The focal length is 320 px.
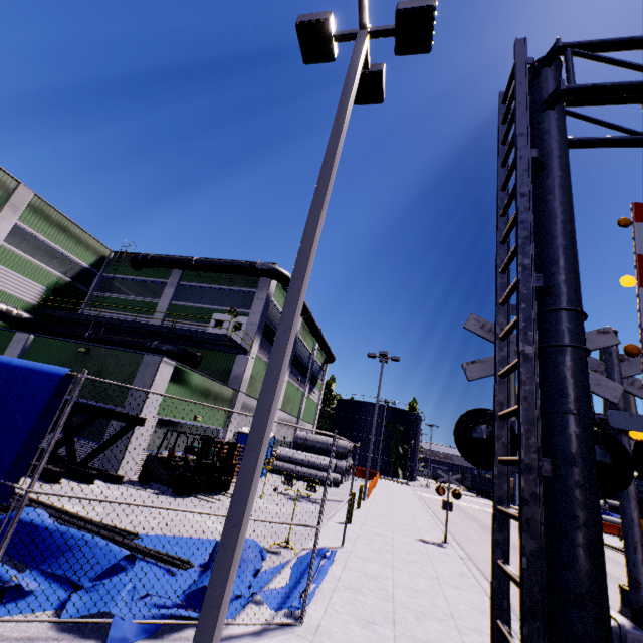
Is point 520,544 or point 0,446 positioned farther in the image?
point 0,446

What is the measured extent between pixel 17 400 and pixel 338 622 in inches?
251

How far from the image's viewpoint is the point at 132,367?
1459 cm

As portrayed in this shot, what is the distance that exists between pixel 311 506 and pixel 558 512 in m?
15.4

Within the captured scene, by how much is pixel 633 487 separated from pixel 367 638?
4655mm

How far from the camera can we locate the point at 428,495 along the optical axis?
39.1 meters

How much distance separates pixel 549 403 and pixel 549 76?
480 centimetres

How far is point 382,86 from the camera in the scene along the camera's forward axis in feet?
21.4

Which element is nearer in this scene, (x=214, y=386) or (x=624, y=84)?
(x=624, y=84)

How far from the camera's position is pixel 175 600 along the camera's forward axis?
514cm

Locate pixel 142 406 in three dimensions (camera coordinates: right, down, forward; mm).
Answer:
(-7526, 3563, 13492)

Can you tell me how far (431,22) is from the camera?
543cm

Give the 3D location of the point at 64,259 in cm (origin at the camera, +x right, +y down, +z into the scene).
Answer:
(-2032, -489, 2545)

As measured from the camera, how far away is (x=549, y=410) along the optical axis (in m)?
3.13

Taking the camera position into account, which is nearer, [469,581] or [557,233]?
[557,233]

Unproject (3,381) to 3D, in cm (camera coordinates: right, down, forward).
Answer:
(-491, 92, 496)

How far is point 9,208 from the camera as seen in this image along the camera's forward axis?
2138 centimetres

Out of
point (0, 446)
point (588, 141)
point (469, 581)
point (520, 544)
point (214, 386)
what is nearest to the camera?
point (520, 544)

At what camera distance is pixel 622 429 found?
415 centimetres

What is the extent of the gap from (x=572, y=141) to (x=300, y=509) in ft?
51.9

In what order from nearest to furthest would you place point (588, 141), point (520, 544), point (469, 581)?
point (520, 544)
point (588, 141)
point (469, 581)

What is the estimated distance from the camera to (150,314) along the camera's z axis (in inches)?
1010

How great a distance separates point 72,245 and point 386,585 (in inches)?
1210
